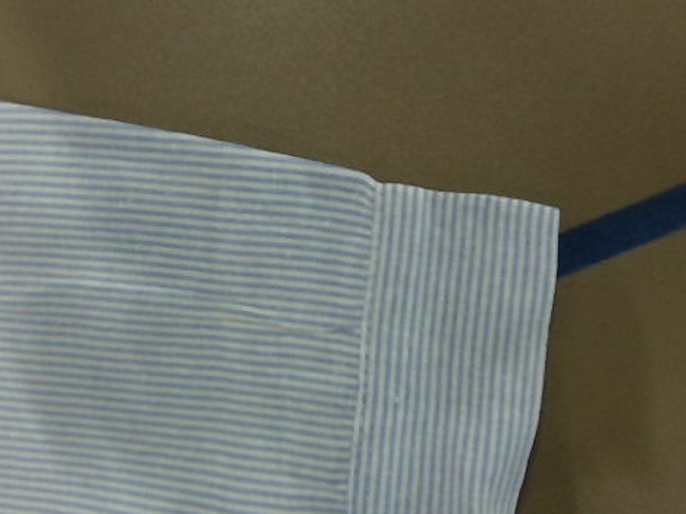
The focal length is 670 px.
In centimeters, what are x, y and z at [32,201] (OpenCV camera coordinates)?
(-7.8, -1.4, 17.1)

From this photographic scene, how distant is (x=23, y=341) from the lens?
0.173m

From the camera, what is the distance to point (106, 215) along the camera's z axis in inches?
6.67

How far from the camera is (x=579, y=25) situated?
160 millimetres

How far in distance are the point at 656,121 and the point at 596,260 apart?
1.43 inches

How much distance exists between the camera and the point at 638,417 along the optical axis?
16.3 cm

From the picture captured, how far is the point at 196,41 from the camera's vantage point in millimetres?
171

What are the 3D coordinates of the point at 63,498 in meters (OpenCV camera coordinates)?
(-0.071, 0.062, 0.173)

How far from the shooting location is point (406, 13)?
0.541ft

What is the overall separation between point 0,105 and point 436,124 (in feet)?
0.366

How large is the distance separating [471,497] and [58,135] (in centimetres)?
13.5

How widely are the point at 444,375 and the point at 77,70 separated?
121 millimetres

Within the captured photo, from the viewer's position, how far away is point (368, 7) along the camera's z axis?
16.6 centimetres

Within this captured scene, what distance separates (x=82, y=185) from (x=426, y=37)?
93mm

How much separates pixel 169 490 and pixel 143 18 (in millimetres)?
119

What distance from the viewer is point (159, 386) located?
169 millimetres

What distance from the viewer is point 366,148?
0.167 metres

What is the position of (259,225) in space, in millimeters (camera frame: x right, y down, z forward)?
(-20, -8, 165)
